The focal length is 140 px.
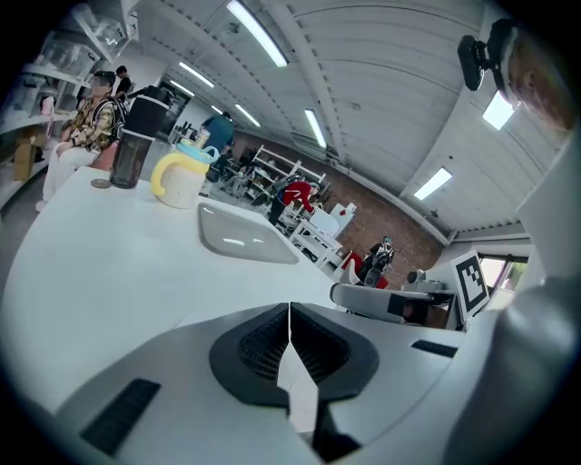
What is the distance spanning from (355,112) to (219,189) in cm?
365.2

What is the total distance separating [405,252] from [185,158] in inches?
173.48

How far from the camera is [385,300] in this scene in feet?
0.368

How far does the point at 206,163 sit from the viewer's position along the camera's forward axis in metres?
0.317

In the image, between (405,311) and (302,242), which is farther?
(302,242)

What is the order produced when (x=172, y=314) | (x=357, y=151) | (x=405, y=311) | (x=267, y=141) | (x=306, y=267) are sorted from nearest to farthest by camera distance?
(x=405, y=311)
(x=172, y=314)
(x=306, y=267)
(x=357, y=151)
(x=267, y=141)

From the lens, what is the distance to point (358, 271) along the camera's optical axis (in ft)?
9.607

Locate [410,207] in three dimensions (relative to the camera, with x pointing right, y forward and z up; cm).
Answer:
(312.8, 283.9, 66.2)

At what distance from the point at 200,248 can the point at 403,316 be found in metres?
0.343

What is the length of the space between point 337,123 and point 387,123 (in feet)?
3.637

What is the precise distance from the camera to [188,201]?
1.080ft

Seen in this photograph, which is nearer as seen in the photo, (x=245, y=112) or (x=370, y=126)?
(x=370, y=126)

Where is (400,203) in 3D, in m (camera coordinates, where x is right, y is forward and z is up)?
(2.874, 2.944, 0.756)

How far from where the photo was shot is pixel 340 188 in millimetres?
3862

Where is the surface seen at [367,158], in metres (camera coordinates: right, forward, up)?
(1.935, 2.909, 1.859)

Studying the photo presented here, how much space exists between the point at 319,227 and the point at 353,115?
7.382 feet

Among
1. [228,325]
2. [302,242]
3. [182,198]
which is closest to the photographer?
[228,325]

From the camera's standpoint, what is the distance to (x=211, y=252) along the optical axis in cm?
27.7

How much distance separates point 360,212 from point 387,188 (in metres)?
1.060

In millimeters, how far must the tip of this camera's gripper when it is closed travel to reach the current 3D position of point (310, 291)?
318

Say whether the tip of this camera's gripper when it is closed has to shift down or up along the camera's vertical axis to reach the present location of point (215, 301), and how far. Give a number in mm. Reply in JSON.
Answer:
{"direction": "down", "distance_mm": 54}

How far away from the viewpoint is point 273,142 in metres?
4.913

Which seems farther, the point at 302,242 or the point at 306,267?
the point at 302,242

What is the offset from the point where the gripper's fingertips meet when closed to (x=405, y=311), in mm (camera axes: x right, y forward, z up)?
(102, -13, -21)

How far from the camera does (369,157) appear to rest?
280.1 cm

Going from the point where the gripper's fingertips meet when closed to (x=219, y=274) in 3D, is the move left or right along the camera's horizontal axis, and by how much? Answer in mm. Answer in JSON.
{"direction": "left", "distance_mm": 141}

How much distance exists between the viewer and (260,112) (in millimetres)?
3801
